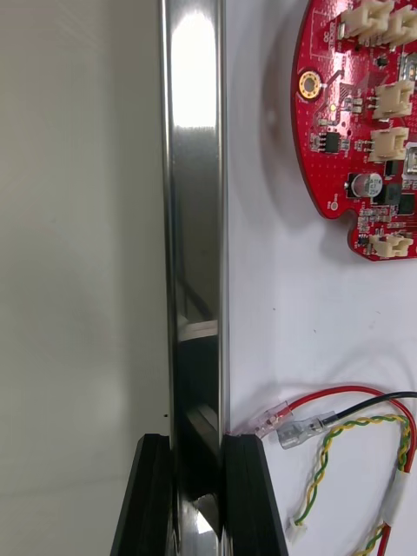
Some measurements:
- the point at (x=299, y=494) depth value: 14.5 cm
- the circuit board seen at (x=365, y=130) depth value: 11.4 cm
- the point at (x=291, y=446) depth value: 13.8 cm
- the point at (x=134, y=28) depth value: 9.6 cm
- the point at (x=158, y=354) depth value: 12.0 cm
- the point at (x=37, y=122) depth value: 9.7 cm
